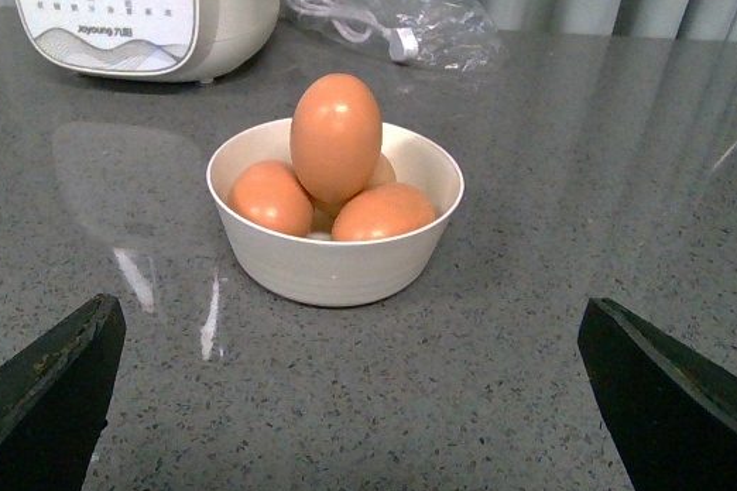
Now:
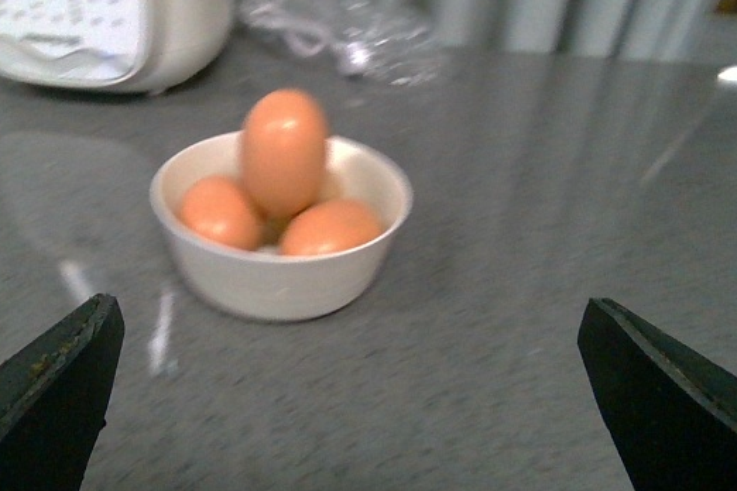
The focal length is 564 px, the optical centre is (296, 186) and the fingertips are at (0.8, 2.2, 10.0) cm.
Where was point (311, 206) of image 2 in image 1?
[363, 191]
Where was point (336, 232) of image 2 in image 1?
[389, 217]
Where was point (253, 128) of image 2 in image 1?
[304, 113]
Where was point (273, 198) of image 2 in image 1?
[324, 183]
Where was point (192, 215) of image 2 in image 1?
[244, 200]
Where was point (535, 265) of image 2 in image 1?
[596, 254]
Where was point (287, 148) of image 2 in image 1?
[338, 133]
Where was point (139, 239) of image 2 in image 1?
[191, 225]
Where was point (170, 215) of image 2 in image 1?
[222, 200]
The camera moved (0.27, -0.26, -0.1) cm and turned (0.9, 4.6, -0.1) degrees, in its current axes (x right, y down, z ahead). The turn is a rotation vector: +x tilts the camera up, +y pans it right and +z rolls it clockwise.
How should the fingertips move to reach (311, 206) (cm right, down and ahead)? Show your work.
In image 1: (363, 191)
Lens distortion: small
Without the rotation = (363, 191) rotated by (-0.9, -4.6, 0.1) degrees = (317, 200)
Shift in x = 317 - 311 = 6 px, too small to triangulate
Estimated depth ≈ 26.6 cm
Right of the camera = (x - centre x) * depth / focal length = (311 - 296) * 26.6 / 564 = 0.7 cm
Down from the camera = (y - centre y) * depth / focal length = (206 - 186) * 26.6 / 564 = 0.9 cm
From the fingertips = (right, down, depth) - fingertips = (0.7, 0.9, 26.6) - (0.8, 2.2, 10.0) = (-0.1, -1.3, 16.6) cm
Would the fingertips close on that exact spot? no
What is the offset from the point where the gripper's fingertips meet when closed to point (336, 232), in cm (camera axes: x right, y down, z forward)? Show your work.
In image 1: (389, 217)
Lens distortion: small
Without the rotation = (389, 217) rotated by (-0.9, -4.6, 0.1) degrees = (343, 226)
Shift in x = 343 - 336 = 7 px, too small to triangulate
Estimated depth ≈ 24.4 cm
Right of the camera = (x - centre x) * depth / focal length = (336 - 296) * 24.4 / 564 = 1.7 cm
Down from the camera = (y - centre y) * depth / focal length = (232 - 186) * 24.4 / 564 = 2.0 cm
From the fingertips = (right, down, depth) - fingertips = (1.7, 2.0, 24.4) - (0.8, 2.2, 10.0) = (0.9, -0.2, 14.4) cm
Would the fingertips close on that exact spot? no
